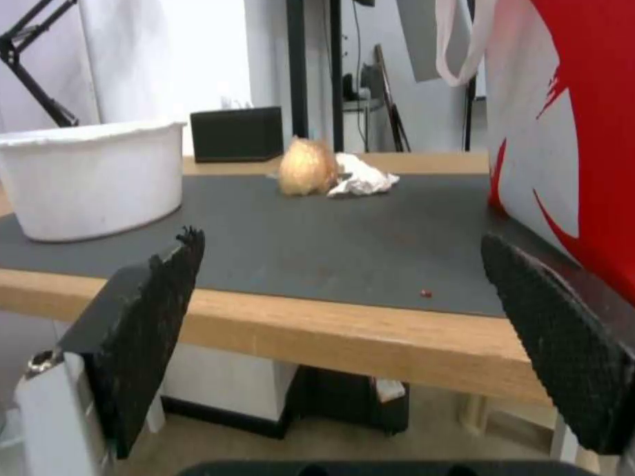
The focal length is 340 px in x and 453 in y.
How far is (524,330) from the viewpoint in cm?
9.9

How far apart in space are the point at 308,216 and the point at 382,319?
215 mm

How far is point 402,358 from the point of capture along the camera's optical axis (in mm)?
210

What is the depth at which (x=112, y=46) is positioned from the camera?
0.997m

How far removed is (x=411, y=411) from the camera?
3.997ft

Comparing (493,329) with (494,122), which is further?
(494,122)

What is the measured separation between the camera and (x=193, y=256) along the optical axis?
0.114m

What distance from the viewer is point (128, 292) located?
8.3 centimetres

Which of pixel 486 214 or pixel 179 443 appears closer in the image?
pixel 486 214

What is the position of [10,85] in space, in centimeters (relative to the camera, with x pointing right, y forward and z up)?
(-93.6, 100.9, 34.6)

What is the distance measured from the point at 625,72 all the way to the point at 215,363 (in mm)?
1261

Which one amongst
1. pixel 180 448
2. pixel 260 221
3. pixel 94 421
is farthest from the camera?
pixel 180 448

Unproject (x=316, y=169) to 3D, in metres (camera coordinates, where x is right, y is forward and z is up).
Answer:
(-0.002, 0.505, 0.079)

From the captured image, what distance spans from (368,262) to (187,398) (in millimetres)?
1235

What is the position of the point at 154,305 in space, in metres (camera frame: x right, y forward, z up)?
(-0.044, 0.089, -0.014)

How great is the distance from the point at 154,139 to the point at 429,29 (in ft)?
5.463

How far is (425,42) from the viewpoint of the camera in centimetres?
178.3

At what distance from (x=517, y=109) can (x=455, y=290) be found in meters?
0.127

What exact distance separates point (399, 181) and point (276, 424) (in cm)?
89.4

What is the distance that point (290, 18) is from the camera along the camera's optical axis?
972 millimetres

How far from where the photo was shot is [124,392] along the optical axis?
0.075 meters

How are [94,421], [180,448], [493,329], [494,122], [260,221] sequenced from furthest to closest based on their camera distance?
[180,448], [260,221], [494,122], [493,329], [94,421]

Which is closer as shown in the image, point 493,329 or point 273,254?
point 493,329
